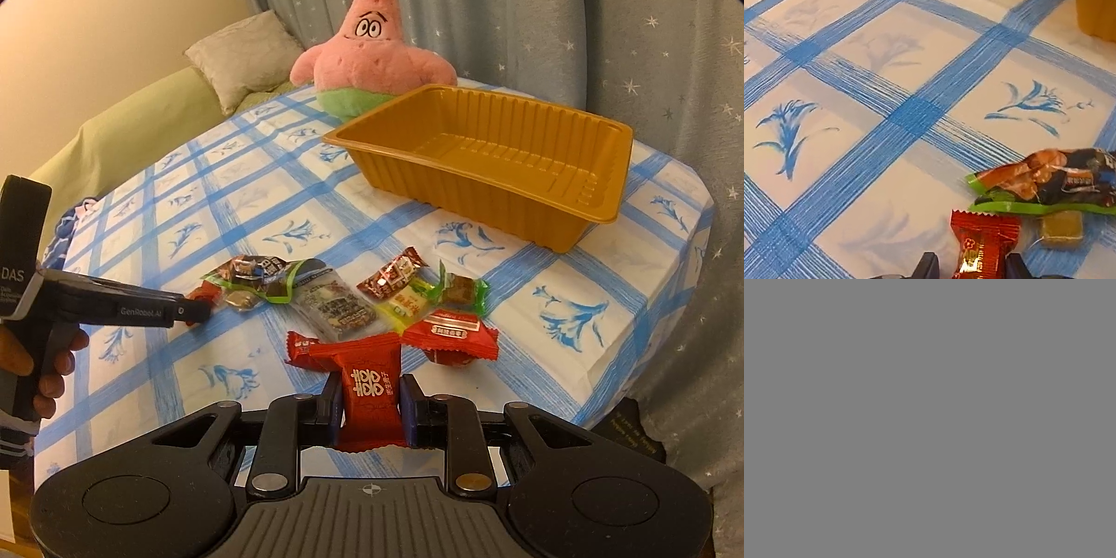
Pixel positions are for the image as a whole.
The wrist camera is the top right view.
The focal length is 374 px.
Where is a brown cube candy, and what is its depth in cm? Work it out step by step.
Pixel: (1061, 232)
Edges: (1039, 229), (1083, 229)
Span in the image = 1083 - 1039 = 44 px
Physical span ~ 2.2 cm
Depth = focal length * physical span / span in the image = 374 * 2.2 / 44 = 18.7 cm
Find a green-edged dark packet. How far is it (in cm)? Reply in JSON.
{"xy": [1084, 179], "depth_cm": 17.6}
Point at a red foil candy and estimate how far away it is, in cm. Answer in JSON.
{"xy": [981, 262], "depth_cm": 16.2}
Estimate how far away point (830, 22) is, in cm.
29.1
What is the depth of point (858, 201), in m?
0.195
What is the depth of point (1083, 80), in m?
0.258
